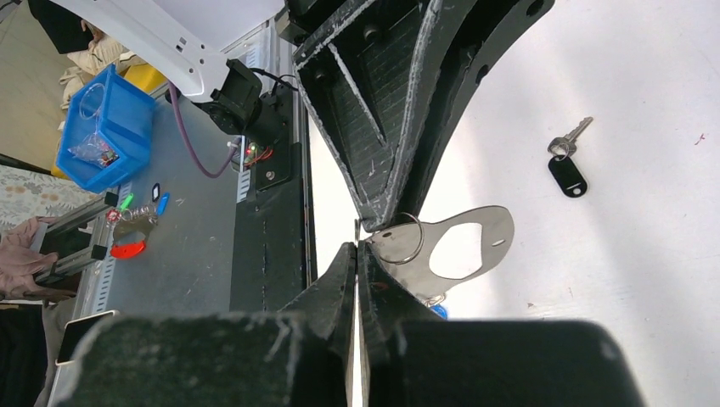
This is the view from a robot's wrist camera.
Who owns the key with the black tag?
Can't tell from the photo
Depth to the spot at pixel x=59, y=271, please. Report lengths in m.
The camera is 0.798m from the spot at pixel x=59, y=271.
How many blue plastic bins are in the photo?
Just one
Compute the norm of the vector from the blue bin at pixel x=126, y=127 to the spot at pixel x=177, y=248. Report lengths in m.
0.335m
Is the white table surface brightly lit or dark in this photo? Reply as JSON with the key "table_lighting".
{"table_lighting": "bright"}
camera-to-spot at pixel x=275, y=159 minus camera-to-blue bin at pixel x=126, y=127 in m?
Estimated -0.198m.
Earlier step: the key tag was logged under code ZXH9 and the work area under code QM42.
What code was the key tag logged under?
The key tag was logged under code ZXH9.
